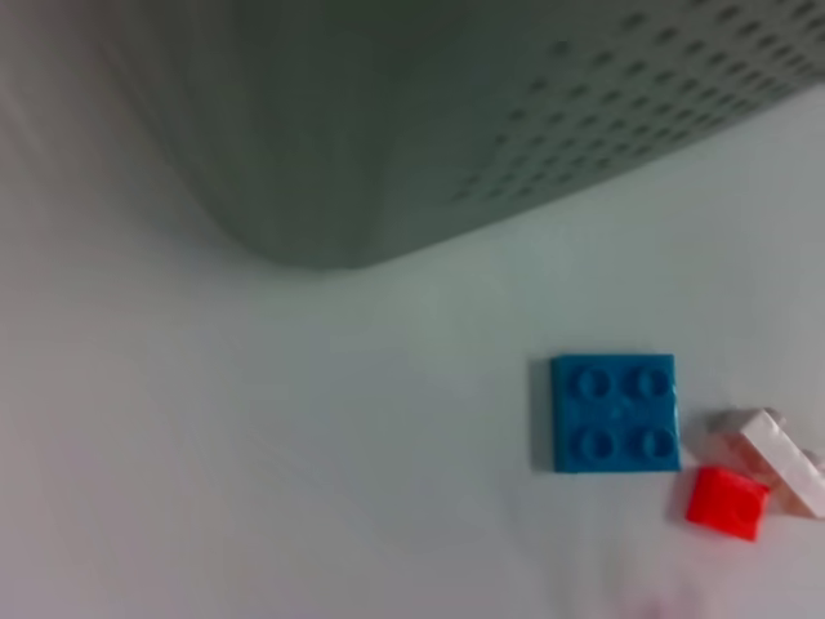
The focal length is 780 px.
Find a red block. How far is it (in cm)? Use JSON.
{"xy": [728, 502], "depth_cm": 20.7}
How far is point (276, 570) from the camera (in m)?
0.20
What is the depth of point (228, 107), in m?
0.10
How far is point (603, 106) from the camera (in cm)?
13.3
